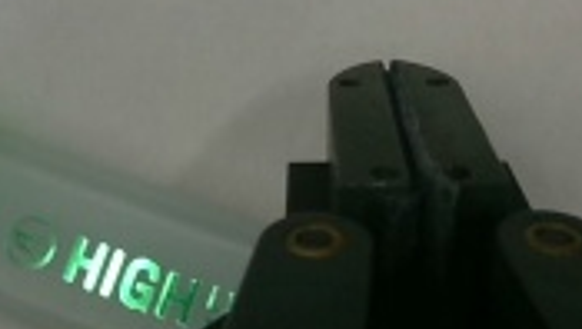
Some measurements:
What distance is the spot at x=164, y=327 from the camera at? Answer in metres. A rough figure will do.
0.11 m
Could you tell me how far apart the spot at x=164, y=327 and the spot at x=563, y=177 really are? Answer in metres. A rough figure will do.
0.07 m
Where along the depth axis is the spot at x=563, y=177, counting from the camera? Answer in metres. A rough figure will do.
0.13 m
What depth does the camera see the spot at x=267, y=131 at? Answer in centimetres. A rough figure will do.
13 cm
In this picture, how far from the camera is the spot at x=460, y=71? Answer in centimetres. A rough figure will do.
13 cm
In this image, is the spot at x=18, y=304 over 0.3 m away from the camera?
no
